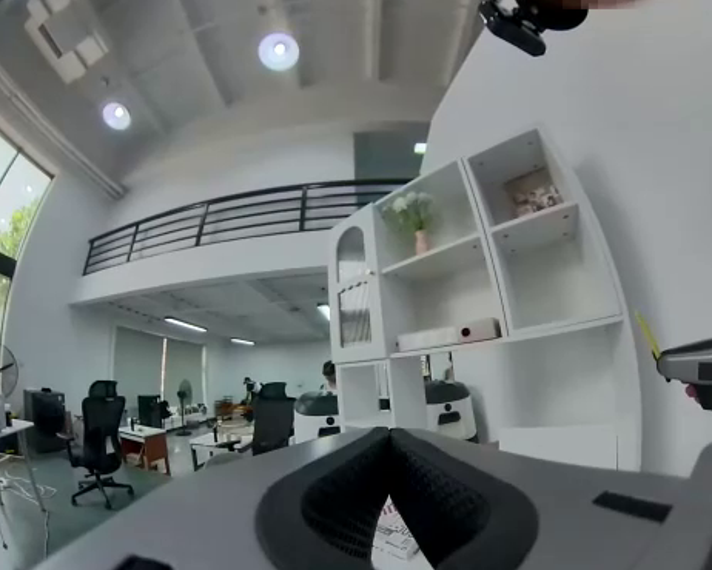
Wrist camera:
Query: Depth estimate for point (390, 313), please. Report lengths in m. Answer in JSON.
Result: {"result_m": 0.855}
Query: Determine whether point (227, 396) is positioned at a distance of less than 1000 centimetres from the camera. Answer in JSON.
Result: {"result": true}
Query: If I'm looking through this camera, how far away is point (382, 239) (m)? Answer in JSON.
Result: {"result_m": 0.961}
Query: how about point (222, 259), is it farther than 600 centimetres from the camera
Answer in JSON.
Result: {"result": false}
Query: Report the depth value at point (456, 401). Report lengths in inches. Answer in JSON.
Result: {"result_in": 53.5}
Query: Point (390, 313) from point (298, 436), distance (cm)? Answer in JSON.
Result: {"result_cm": 111.7}
